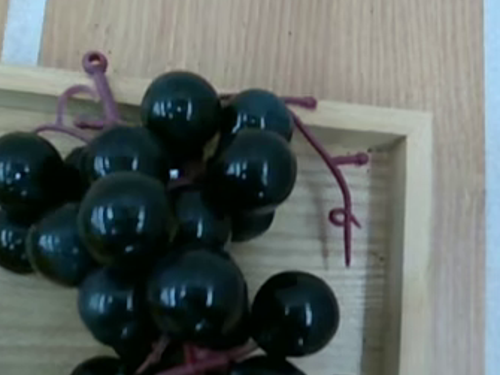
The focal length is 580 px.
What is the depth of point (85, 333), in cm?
17.0
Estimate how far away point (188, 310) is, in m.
0.116
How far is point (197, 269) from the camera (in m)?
0.117
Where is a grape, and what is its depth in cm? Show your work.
Position in the image: (296, 318)
Edge pixels: (296, 271), (296, 356)
Span in pixels = 356 - 271 = 85 px
Actual span ≈ 2.0 cm
Distance = focal length * actual span / span in pixels = 580 * 2.0 / 85 = 13.6 cm
